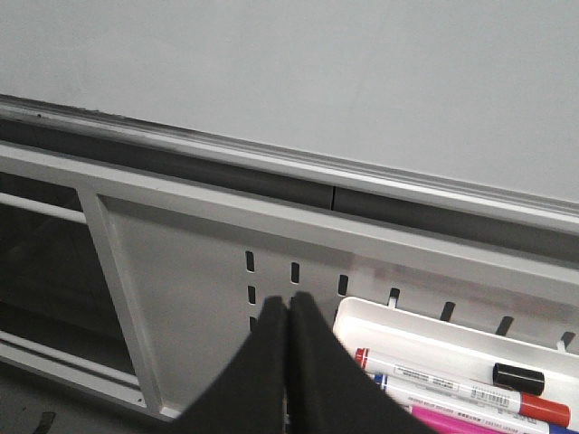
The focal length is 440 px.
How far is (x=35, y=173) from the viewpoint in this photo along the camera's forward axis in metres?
0.373

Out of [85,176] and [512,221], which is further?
[85,176]

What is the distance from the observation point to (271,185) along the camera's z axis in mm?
314

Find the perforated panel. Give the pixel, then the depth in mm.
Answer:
(181, 270), 406 mm

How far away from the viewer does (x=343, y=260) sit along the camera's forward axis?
0.339 m

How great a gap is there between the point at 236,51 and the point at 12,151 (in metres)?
0.237

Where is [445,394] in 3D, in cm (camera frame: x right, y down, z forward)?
(10.8, 13.3, 31.6)

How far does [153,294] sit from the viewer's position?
444 mm

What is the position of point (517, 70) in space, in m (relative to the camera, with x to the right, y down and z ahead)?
(0.110, -0.067, 0.218)

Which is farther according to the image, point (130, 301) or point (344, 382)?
point (130, 301)

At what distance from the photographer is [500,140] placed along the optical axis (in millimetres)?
241

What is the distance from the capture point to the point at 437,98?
0.238 meters

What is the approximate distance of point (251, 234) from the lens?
0.350 metres

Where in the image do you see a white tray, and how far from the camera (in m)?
(425,325), 0.351 m

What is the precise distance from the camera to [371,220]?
307 mm

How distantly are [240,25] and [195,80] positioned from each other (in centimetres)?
4.9

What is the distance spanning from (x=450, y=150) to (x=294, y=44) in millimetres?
106

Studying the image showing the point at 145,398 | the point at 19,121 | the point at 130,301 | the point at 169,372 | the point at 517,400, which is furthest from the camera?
the point at 145,398

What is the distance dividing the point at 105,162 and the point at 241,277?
147mm
